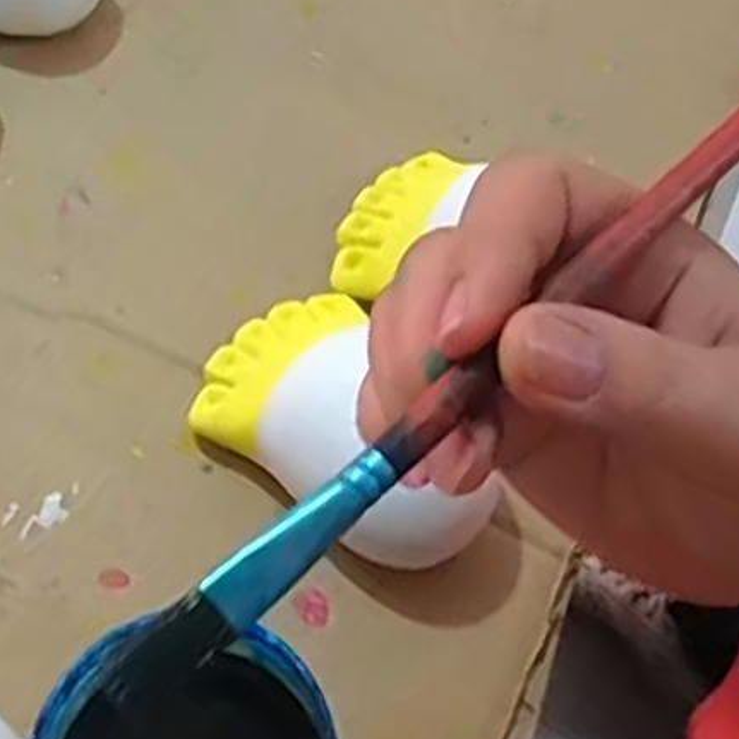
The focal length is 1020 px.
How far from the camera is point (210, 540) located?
1.275 feet

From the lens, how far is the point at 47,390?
416 mm

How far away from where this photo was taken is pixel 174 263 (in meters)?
0.45

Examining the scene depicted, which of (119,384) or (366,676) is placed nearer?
(366,676)

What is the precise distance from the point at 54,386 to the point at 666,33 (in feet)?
1.24

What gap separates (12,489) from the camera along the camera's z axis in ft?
1.29

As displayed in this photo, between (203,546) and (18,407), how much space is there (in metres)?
0.10

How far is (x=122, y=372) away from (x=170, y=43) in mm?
197

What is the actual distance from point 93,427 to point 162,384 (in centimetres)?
3.2

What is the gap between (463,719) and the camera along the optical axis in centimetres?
37.6

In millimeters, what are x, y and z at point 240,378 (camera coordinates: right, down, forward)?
(-51, 3, 404)

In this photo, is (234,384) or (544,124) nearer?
(234,384)

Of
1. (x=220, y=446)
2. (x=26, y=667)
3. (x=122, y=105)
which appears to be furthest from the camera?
(x=122, y=105)

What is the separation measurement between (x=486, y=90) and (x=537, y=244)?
14.15 inches

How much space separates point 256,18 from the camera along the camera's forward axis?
20.83 inches

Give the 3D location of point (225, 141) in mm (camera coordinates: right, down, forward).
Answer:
(-71, -112, 490)

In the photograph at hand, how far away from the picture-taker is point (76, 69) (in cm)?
50.2

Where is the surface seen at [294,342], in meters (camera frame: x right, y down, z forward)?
(-0.030, -0.011, 0.411)

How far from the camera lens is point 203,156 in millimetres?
483

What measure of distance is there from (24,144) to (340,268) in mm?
168

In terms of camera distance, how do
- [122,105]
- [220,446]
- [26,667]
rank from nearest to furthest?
[26,667], [220,446], [122,105]

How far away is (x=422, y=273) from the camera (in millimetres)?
191

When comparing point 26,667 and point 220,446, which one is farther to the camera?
point 220,446
